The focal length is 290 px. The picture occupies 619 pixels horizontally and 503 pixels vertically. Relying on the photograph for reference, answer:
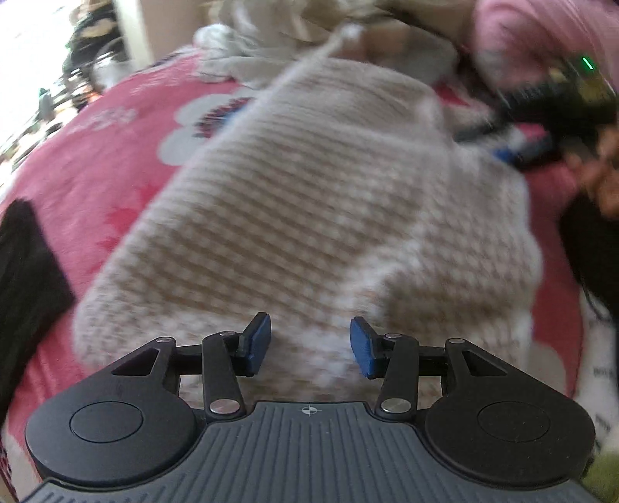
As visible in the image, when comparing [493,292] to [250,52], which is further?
[250,52]

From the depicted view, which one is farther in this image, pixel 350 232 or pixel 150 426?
pixel 350 232

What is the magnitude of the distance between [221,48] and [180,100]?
17.0 centimetres

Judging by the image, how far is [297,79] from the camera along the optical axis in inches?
11.63

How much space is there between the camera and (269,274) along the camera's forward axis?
0.582 ft

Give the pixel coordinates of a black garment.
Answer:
(27, 279)

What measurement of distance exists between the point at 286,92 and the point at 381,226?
187 millimetres

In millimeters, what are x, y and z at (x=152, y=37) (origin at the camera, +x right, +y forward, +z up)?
(-873, 1080, 1213)

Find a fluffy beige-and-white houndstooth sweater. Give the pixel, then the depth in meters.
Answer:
(309, 216), 0.199 meters

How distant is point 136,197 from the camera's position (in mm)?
281

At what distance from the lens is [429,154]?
237mm

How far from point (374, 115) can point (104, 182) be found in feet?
1.115

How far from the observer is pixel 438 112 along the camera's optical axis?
0.955 feet

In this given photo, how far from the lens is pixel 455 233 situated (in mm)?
189

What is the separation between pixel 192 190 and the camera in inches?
7.61

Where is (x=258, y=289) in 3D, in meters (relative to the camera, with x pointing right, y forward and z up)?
(-0.031, 0.171, -0.020)

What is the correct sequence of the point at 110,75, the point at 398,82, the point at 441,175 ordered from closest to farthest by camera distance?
the point at 441,175
the point at 398,82
the point at 110,75

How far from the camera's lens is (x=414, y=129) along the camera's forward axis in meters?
0.265

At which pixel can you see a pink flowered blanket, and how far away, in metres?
[96, 163], 0.327 metres

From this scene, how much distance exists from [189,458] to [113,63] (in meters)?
2.048
